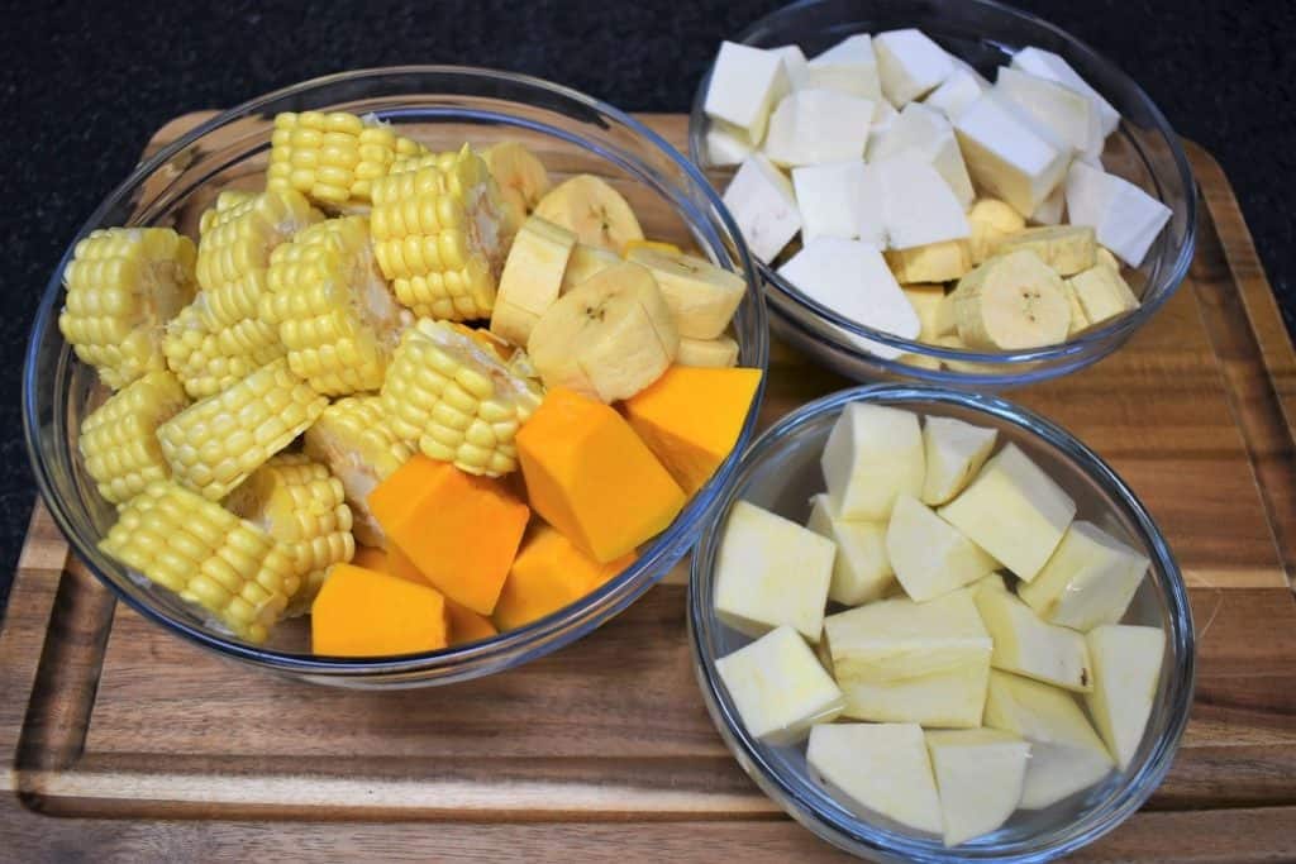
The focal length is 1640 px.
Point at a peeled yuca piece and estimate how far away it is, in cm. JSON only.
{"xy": [1047, 738], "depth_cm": 49.6}
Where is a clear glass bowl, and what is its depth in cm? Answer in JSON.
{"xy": [443, 128], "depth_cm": 61.6}
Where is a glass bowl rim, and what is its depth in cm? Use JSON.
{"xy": [473, 650], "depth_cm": 46.8}
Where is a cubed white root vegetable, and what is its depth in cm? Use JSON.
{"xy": [854, 289], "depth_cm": 57.1}
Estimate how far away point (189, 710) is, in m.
0.522
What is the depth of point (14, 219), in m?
0.763
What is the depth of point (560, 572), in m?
0.490
